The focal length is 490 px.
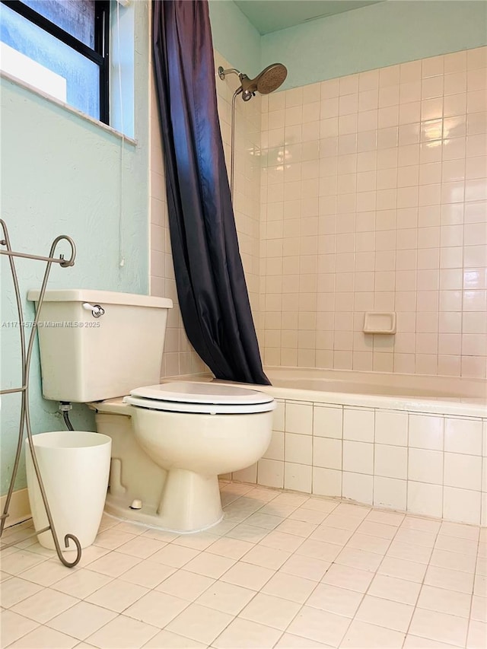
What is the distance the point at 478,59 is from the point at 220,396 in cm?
229

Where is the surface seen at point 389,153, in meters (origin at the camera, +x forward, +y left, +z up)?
(2.73, -0.81, 0.95)

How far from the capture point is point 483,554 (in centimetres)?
138

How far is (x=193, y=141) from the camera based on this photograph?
2.11 metres

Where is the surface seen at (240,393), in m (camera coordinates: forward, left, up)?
(1.54, 0.01, -0.22)

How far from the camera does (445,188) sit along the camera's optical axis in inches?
102

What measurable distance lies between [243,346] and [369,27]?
2020mm

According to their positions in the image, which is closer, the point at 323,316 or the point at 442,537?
the point at 442,537

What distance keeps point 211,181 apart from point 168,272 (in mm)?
458

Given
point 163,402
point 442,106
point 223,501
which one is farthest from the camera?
point 442,106

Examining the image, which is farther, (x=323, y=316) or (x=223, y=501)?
(x=323, y=316)

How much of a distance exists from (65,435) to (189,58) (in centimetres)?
162

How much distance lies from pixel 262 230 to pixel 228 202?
98 centimetres

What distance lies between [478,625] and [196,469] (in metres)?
0.79

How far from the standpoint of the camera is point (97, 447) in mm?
1366

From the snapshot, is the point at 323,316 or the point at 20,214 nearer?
the point at 20,214

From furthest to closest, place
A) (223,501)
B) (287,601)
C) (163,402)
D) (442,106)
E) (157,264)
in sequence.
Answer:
1. (442,106)
2. (157,264)
3. (223,501)
4. (163,402)
5. (287,601)

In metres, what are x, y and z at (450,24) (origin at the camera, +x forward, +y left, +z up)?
(2.59, -1.08, 1.57)

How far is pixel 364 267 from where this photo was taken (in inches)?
110

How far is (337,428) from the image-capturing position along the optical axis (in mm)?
1780

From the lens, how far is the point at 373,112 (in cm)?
277

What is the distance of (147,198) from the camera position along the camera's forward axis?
213 cm

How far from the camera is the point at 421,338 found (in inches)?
103
